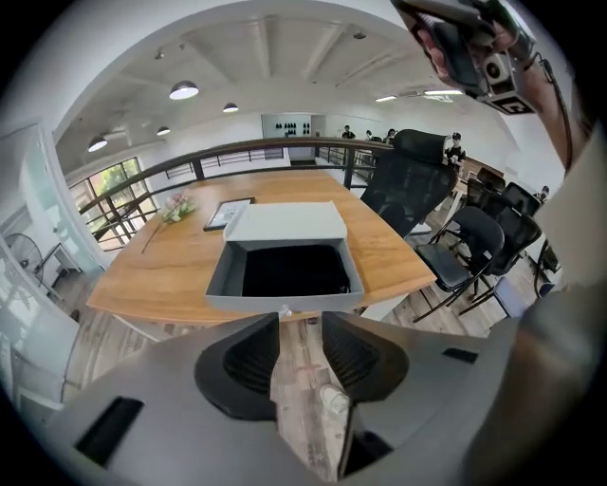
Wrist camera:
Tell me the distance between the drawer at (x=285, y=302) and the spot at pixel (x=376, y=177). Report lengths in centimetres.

About 84.6 cm

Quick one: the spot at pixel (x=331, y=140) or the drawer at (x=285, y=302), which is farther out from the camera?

The spot at pixel (x=331, y=140)

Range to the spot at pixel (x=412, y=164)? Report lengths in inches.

About 21.5 in

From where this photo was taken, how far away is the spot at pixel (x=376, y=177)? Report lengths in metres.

About 0.736 m

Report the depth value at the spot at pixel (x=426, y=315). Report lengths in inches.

About 26.2 in

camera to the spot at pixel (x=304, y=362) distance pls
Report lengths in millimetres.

About 648 mm

